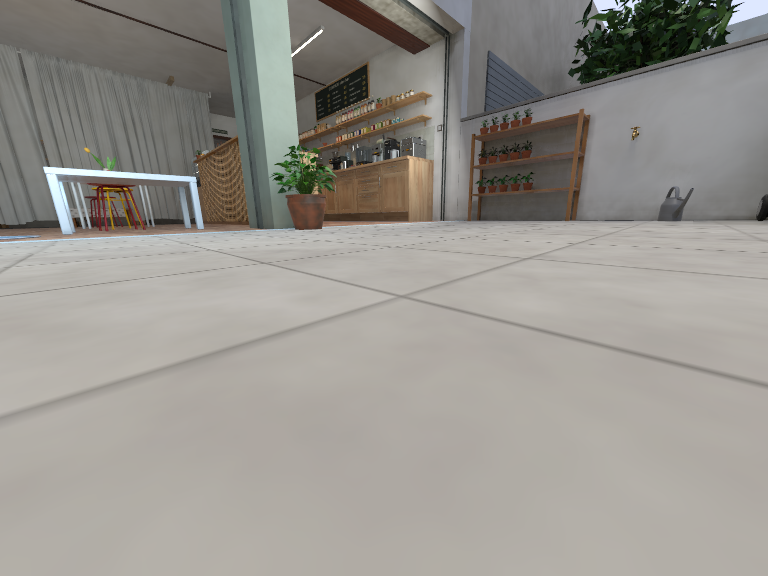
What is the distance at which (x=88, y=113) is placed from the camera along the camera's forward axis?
16.445 feet

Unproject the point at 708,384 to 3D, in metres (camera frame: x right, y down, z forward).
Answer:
(0.181, 0.054, 0.160)

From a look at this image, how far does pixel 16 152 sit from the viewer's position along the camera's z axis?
178.90 inches

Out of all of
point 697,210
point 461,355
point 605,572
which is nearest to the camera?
point 605,572

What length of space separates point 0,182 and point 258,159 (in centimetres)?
535.9

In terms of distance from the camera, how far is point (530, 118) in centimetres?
323.7

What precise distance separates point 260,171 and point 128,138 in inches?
202.82

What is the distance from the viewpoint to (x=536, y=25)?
5169 millimetres

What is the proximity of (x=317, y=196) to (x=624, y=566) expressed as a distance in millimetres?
2297

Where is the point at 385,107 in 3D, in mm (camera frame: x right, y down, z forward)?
(24, -2932, 4682)

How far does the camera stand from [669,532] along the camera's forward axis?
3.43 inches

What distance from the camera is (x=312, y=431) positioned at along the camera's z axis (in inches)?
5.15

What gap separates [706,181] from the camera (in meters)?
2.55

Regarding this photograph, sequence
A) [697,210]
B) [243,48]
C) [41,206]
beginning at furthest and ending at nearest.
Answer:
[41,206] → [697,210] → [243,48]

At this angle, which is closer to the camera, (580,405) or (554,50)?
(580,405)

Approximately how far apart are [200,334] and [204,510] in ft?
0.59

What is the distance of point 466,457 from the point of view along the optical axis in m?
0.12

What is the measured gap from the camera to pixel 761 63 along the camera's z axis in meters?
2.24

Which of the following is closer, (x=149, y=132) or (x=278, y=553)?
(x=278, y=553)

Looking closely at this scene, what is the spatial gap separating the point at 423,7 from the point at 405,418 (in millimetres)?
4699

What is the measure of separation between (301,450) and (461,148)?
4.63 m

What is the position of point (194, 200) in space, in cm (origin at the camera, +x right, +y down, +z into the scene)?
(-173.8, -80.3, 264.3)

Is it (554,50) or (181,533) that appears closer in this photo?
(181,533)
